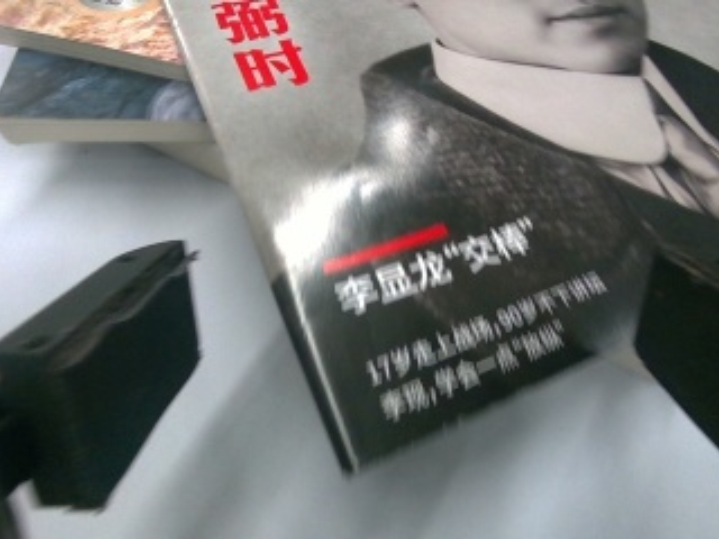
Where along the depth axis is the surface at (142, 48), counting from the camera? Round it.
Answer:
roughly 14 cm
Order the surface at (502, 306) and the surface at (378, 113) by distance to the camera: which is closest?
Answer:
the surface at (502, 306)
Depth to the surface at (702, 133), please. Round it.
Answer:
roughly 13 cm
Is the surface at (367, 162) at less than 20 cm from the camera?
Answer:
yes
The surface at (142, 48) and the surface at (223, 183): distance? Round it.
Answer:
roughly 4 cm
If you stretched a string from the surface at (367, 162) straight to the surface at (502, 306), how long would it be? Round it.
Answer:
roughly 5 cm
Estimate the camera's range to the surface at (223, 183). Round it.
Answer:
roughly 15 cm
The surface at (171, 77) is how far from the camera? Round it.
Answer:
roughly 14 cm
